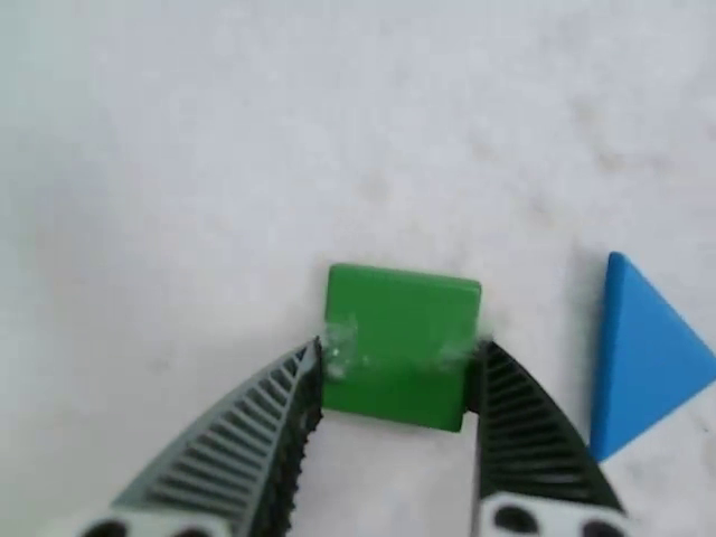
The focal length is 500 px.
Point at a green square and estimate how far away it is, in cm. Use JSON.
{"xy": [403, 331], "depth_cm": 11.3}
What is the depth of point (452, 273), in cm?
12.3
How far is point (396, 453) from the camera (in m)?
0.129
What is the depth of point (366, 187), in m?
0.124
